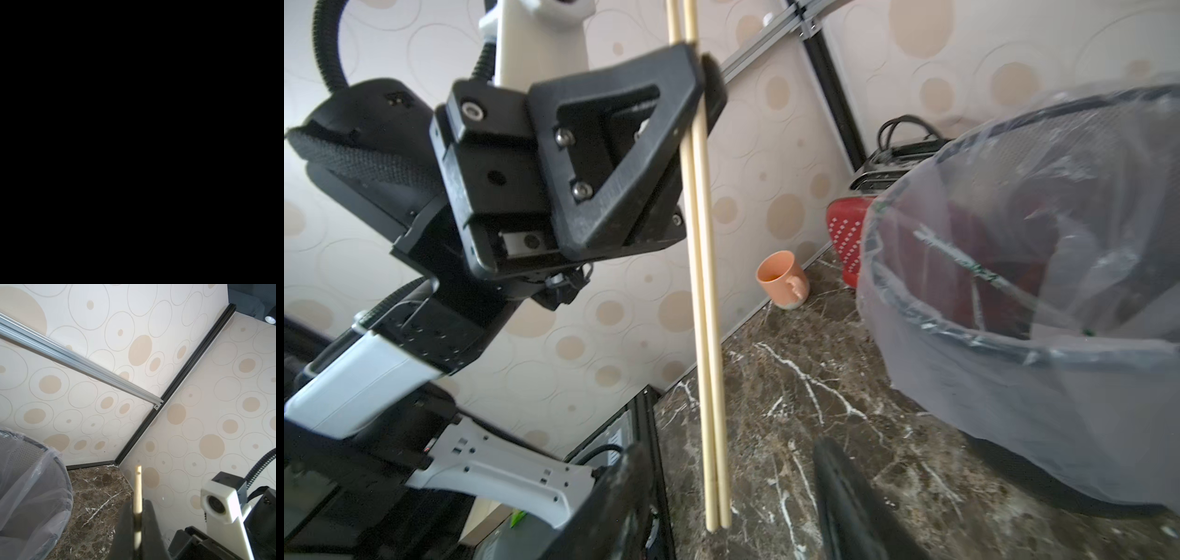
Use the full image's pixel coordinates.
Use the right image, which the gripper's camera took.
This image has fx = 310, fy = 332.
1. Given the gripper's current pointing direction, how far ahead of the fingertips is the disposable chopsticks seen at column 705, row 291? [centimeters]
roughly 3.8 centimeters
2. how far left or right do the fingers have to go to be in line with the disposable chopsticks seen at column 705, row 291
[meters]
left 0.010 meters
